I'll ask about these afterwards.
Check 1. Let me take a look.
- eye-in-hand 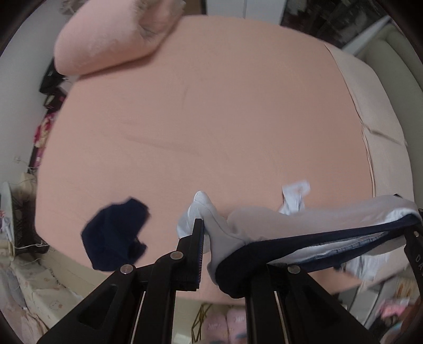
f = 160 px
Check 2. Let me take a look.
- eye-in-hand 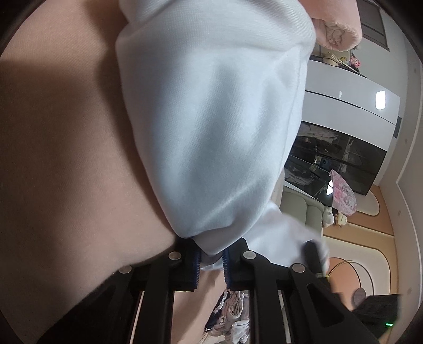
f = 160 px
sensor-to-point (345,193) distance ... 151.3 centimetres
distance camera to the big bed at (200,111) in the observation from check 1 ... 48.4 centimetres
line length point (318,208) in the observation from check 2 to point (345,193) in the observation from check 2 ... 59.9 centimetres
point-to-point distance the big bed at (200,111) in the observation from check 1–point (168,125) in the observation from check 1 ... 11.2 centimetres
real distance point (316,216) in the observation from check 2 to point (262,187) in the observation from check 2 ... 169.9 centimetres
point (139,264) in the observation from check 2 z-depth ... 7.4 centimetres
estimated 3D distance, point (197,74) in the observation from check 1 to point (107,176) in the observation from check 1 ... 47.9 centimetres
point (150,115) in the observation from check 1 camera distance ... 48.6 centimetres
